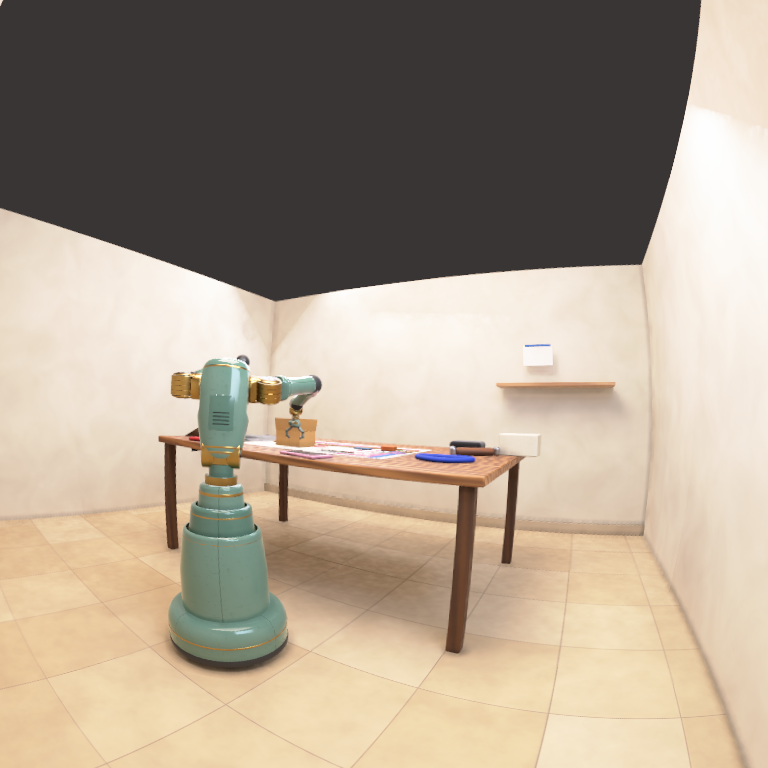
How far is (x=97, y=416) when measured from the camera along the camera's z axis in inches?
102.87

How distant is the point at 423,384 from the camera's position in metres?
3.607

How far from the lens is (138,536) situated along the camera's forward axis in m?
2.245

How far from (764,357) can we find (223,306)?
13.898 ft

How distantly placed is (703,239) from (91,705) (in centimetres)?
286.3

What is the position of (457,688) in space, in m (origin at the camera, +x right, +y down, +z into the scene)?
(0.250, 1.036, 1.051)

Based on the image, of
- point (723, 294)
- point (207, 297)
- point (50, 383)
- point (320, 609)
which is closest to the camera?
point (723, 294)

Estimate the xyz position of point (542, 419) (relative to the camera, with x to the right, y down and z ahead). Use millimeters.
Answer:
(1311, 294, 3085)

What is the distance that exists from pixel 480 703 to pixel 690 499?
144.5cm

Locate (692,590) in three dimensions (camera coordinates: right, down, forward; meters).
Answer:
(1.416, 0.948, 1.249)

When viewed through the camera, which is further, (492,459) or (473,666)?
(492,459)

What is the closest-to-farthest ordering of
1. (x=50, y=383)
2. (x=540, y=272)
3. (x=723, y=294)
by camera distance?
(x=723, y=294) → (x=50, y=383) → (x=540, y=272)

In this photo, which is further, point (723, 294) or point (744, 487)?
point (723, 294)

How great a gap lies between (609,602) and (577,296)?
2.402 m

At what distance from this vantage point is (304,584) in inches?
75.54

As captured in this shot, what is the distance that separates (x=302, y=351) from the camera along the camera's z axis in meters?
4.299

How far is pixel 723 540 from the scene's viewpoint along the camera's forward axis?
1039mm

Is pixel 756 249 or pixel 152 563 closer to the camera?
pixel 756 249

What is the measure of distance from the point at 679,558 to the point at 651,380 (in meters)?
1.593

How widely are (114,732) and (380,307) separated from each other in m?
3.783

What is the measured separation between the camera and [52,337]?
224.6 centimetres

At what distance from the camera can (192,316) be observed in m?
3.503

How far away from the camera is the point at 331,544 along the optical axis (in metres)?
2.646
